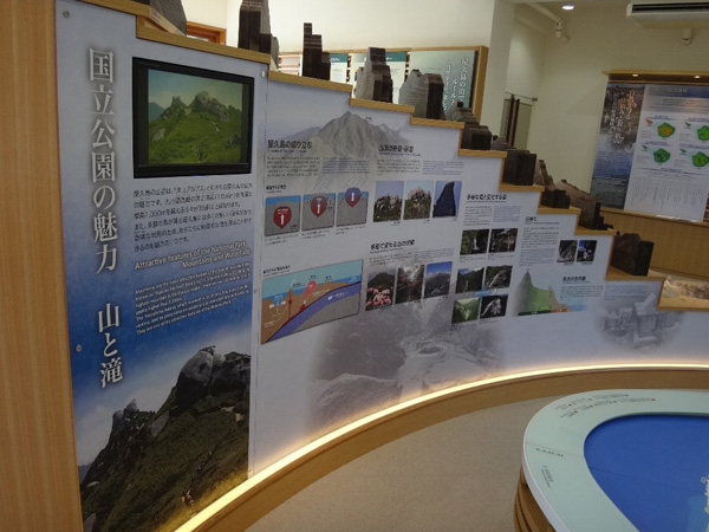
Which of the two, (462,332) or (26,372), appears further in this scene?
(462,332)

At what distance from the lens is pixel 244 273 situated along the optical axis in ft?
7.91

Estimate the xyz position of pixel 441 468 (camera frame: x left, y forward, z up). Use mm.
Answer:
(-503, 3309, -1174)

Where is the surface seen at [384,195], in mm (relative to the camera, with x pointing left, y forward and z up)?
(-162, 3074, 378)

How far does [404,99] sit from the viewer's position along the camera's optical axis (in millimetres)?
3484

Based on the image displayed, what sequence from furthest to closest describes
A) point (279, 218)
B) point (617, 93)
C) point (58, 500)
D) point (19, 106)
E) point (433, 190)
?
point (617, 93) → point (433, 190) → point (279, 218) → point (58, 500) → point (19, 106)

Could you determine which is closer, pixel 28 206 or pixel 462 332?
pixel 28 206

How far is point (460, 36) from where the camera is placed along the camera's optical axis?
6.12 m

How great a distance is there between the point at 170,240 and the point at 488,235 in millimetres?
2263

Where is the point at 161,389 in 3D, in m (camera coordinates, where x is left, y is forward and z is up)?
(0.72, 2.13, -0.46)

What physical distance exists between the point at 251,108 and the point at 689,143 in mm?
7277

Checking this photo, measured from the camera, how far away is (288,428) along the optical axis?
287cm

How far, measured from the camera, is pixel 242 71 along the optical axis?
2.17m

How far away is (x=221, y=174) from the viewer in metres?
2.18

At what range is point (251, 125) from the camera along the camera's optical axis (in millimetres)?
2271

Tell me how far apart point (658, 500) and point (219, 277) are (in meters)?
1.75

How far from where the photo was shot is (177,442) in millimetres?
2250

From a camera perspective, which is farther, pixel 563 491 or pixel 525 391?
pixel 525 391

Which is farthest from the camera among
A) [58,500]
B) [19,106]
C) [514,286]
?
[514,286]

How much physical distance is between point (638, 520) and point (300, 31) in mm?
6987

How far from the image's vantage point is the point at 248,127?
2.26m

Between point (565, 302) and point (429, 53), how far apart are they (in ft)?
11.2

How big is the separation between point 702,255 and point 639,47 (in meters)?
3.04
